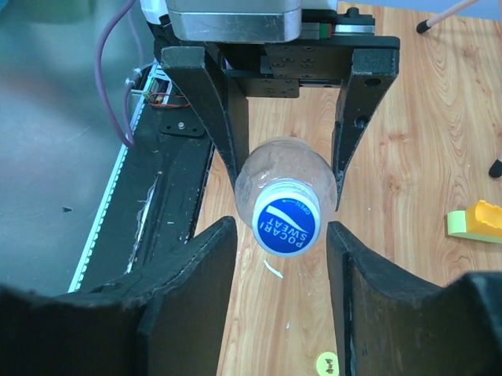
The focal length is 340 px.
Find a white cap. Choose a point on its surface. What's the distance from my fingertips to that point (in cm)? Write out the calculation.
Where the fingertips would meet: pixel (280, 226), depth ≈ 14.9 cm
White cap: pixel (286, 209), depth ≈ 14.0 cm
Ahead = object depth - fingertip depth = 14.0 - 14.9 = -0.9 cm
Right of the fingertips ≈ 0.3 cm
Down from the fingertips ≈ -0.8 cm
Straight-line distance = sqrt(ahead^2 + right^2 + down^2) = sqrt((-0.9)^2 + 0.3^2 + (-0.8)^2) = 1.2 cm
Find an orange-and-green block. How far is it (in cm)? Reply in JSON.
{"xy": [483, 223], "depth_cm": 41.7}
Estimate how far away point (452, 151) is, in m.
0.535
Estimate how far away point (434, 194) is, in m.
0.499
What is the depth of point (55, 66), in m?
0.561
